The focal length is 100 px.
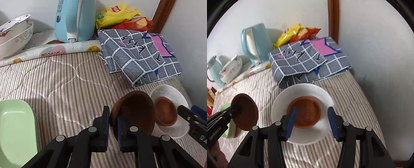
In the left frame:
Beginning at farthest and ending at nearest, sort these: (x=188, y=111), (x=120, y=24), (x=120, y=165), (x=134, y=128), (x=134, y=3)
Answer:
(x=134, y=3) > (x=120, y=24) > (x=120, y=165) > (x=188, y=111) > (x=134, y=128)

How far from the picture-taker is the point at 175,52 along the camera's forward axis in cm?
42.1

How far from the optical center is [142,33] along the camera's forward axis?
0.964ft

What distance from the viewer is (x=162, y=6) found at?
369 mm

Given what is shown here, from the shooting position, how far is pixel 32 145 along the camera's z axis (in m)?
0.137

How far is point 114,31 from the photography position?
0.921ft

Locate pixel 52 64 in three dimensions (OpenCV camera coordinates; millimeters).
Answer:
(-143, -53, 264)

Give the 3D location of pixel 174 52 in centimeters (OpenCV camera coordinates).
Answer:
(36.3, -16.1, 42.6)

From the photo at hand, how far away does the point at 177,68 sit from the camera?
0.291 metres

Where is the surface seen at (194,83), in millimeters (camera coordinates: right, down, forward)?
(413, -2, 343)

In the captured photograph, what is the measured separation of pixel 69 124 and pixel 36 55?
8.61 inches

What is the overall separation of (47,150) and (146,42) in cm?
35.2

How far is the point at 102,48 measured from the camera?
0.283 metres

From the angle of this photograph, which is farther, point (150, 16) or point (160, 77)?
point (150, 16)

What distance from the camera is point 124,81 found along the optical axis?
26.9 centimetres

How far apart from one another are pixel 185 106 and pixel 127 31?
0.877ft

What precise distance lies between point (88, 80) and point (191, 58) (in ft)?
1.497

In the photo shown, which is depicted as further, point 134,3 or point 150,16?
point 150,16

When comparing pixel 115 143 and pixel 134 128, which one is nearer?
pixel 134 128

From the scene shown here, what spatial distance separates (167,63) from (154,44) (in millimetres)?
79

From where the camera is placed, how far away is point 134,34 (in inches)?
11.30

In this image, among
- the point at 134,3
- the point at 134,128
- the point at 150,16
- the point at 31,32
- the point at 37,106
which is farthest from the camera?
the point at 150,16

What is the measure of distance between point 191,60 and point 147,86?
308 mm
